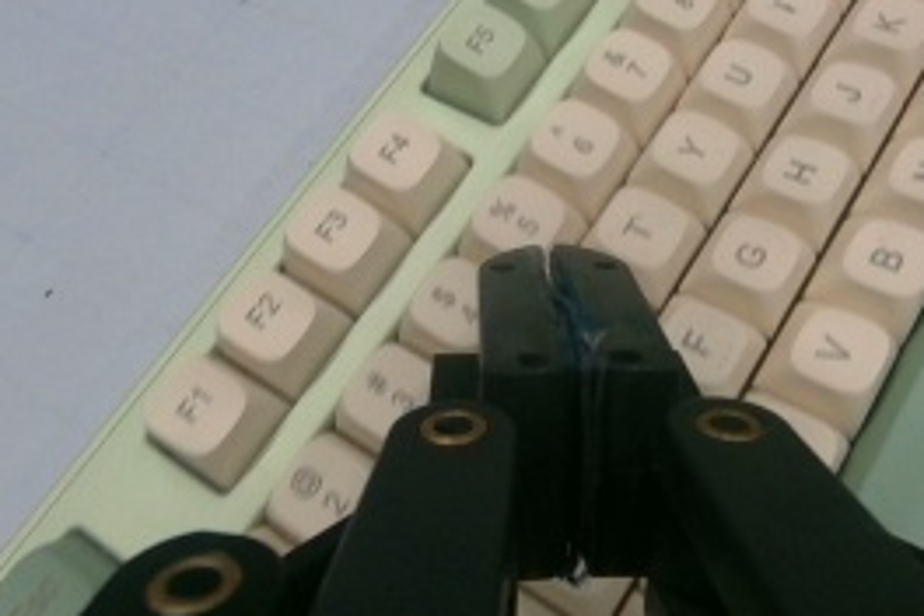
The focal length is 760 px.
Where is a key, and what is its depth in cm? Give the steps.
Position in the image: (211, 411)
Edges: (157, 382), (256, 448)
Span in pixels = √((256 - 157)² + (448 - 382)²) = 119 px
Physical span ≈ 2.0 cm
Depth = focal length × physical span / span in pixels = 760 × 2.0 / 119 = 12.8 cm
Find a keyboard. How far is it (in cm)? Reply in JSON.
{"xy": [876, 138], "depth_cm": 13.6}
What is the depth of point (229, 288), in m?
0.133
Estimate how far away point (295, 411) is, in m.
0.131
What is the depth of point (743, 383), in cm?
12.4
